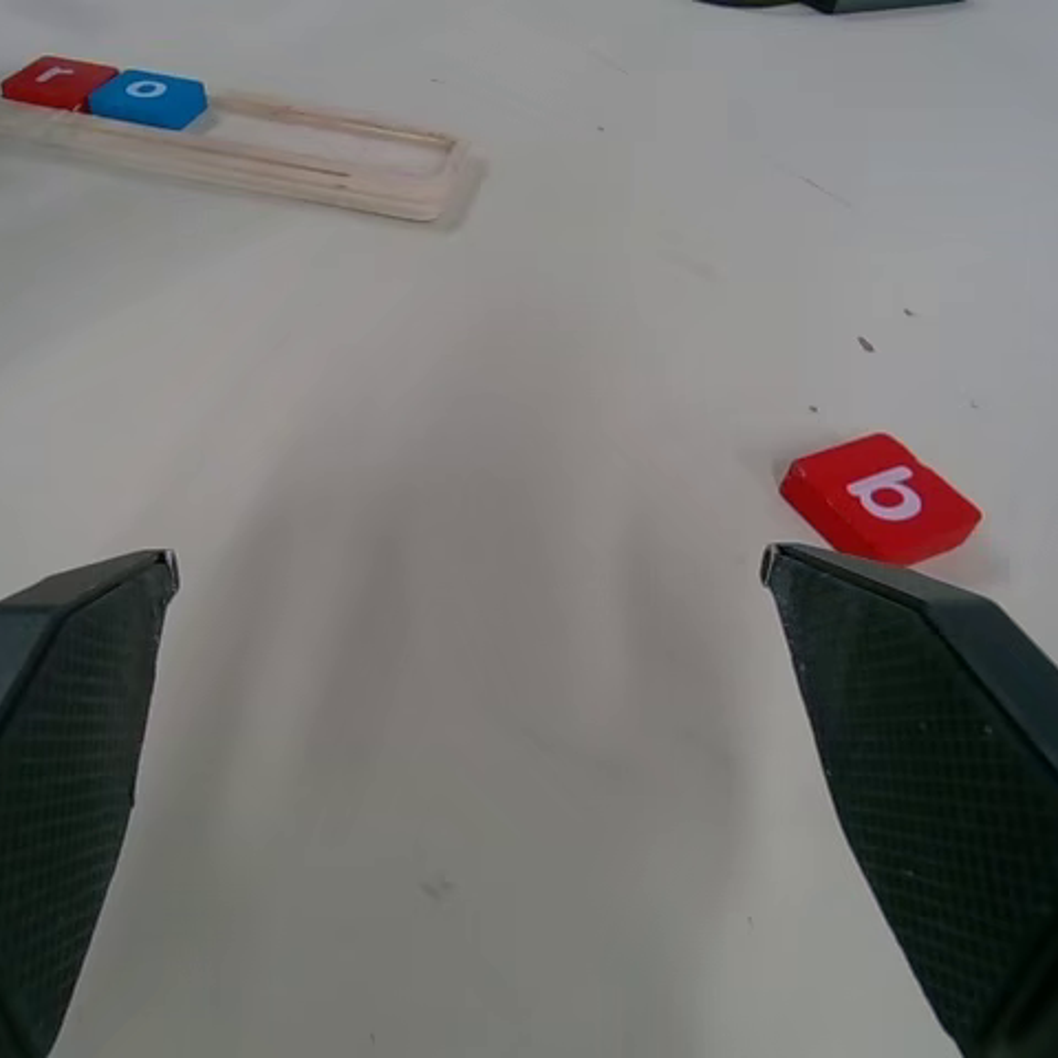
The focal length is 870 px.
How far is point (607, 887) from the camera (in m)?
0.139
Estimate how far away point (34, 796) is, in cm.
6.6
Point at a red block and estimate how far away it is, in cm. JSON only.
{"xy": [878, 505], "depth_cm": 18.9}
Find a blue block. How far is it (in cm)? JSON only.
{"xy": [144, 98], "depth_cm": 29.9}
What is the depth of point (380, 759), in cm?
15.2
